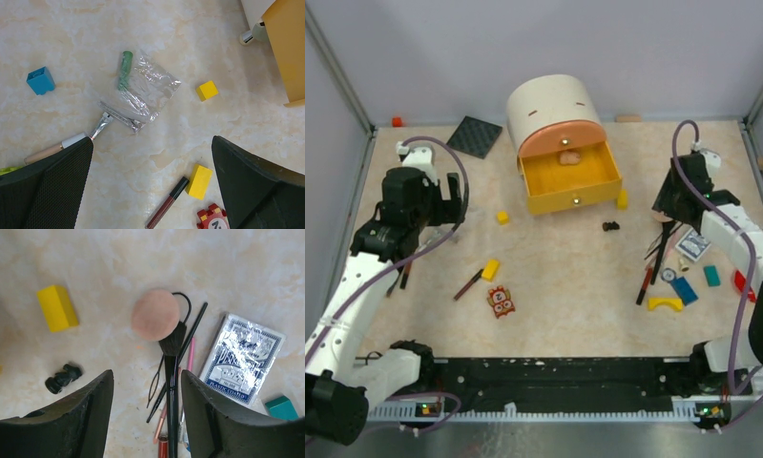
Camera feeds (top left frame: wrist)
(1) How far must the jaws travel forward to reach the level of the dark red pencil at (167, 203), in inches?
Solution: 0.9 inches.
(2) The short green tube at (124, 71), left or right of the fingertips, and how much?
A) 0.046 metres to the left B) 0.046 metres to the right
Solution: A) 0.046 metres to the left
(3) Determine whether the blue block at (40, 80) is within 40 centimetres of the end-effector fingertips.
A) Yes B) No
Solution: A) Yes
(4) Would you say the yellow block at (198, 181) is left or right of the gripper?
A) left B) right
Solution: B) right
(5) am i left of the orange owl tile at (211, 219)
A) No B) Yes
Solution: B) Yes
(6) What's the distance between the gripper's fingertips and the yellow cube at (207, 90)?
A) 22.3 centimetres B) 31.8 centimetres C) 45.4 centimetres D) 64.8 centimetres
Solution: A) 22.3 centimetres
